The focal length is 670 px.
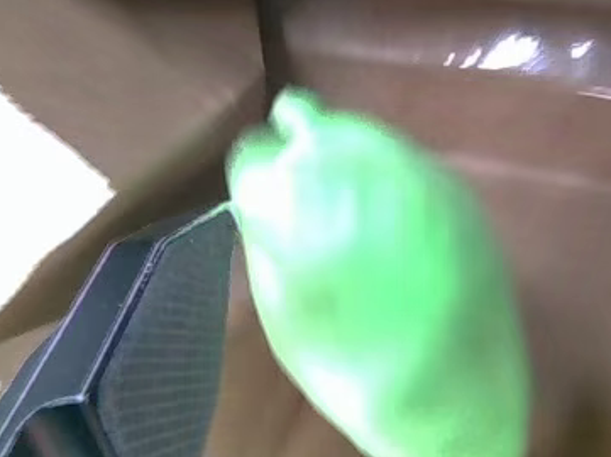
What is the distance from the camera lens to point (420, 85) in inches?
7.85

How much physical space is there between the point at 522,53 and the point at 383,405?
0.125 m

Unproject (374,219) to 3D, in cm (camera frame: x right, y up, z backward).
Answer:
(1.0, 0.1, -9.6)

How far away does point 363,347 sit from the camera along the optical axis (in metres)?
0.099

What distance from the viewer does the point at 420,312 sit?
0.327ft

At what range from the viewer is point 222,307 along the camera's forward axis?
0.100 m

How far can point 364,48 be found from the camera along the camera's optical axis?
7.94 inches

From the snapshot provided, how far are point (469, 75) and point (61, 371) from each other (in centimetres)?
15.6

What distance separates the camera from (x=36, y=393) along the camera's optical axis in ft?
0.219

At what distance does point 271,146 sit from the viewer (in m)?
0.102

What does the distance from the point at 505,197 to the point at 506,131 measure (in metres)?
0.020

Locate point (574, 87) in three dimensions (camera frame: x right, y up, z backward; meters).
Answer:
(0.078, 0.041, -0.183)

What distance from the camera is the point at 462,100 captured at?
0.195 meters

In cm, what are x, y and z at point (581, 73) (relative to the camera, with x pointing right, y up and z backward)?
(7.9, 4.4, -18.2)

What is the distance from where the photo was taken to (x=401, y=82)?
20.1 cm

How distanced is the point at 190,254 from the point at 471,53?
0.134m
